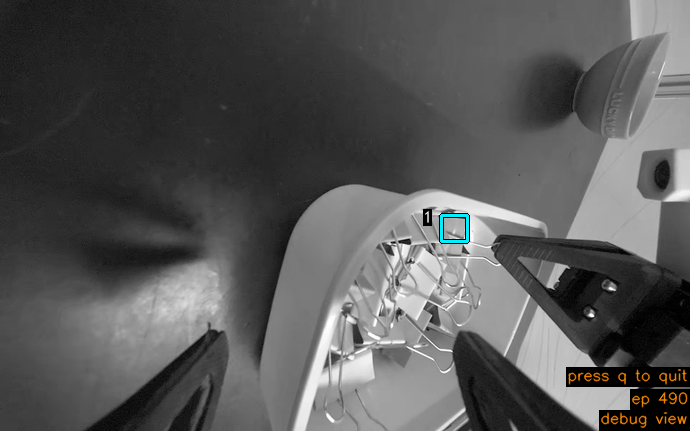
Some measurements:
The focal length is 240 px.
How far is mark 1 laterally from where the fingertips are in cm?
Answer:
right by 9.1 cm
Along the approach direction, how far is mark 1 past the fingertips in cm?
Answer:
about 10.5 cm
